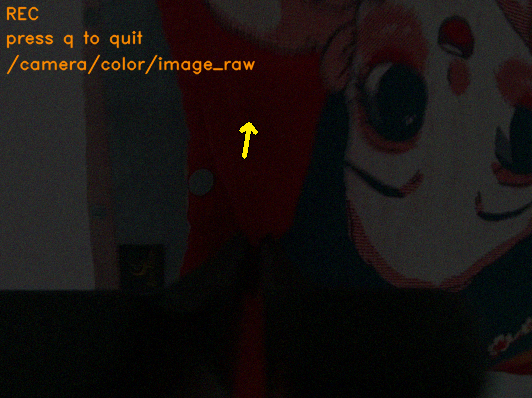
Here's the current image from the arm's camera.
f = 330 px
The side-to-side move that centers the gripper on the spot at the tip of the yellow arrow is 2 mm left.
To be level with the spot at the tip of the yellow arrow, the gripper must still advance 43 mm.
